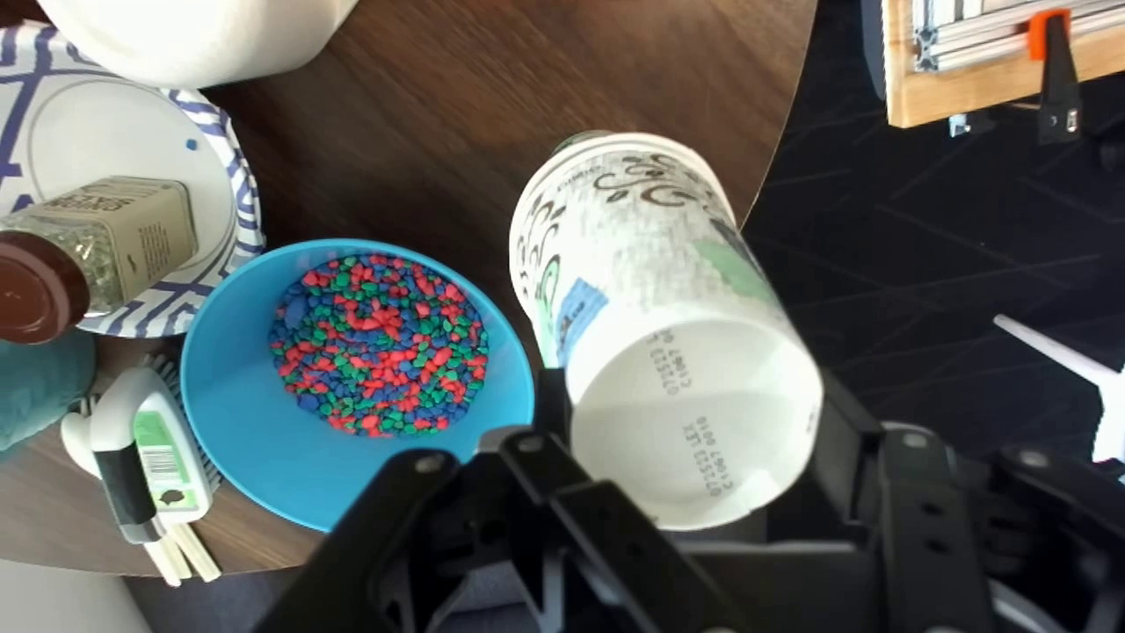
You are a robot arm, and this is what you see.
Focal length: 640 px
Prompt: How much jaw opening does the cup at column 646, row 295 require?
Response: It measures about 5.7 centimeters.

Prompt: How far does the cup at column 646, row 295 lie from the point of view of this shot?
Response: Maybe 14.8 centimeters.

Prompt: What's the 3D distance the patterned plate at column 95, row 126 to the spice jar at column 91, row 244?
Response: I'd say 9.0 centimeters.

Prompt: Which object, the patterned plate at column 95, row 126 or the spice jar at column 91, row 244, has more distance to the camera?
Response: The patterned plate, I'd say.

